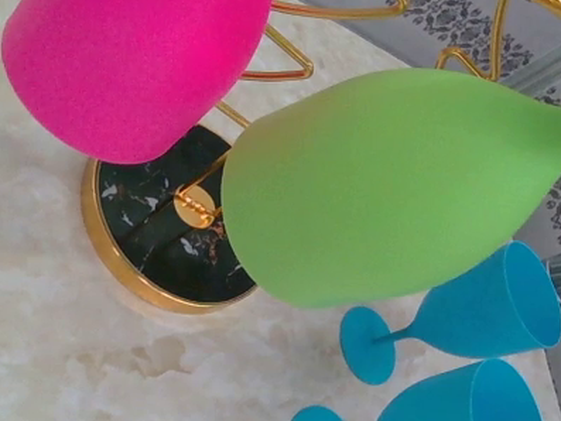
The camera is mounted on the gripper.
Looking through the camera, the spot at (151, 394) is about 14.0 in away.
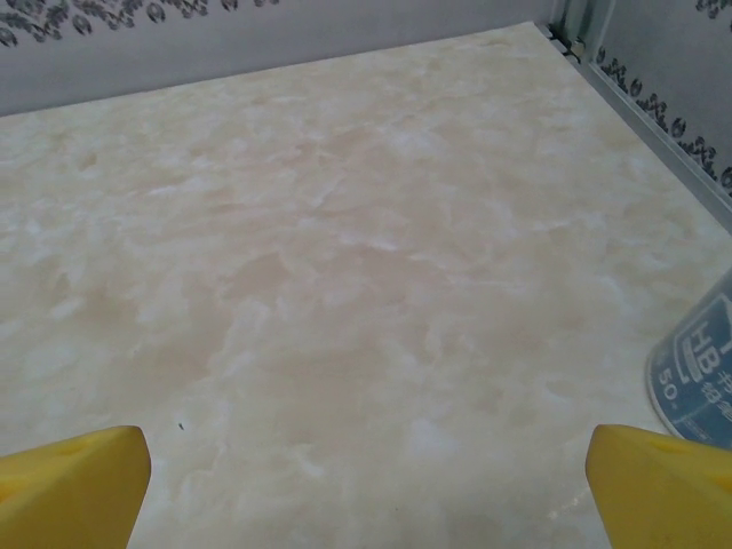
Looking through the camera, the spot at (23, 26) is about 13.9 in away.
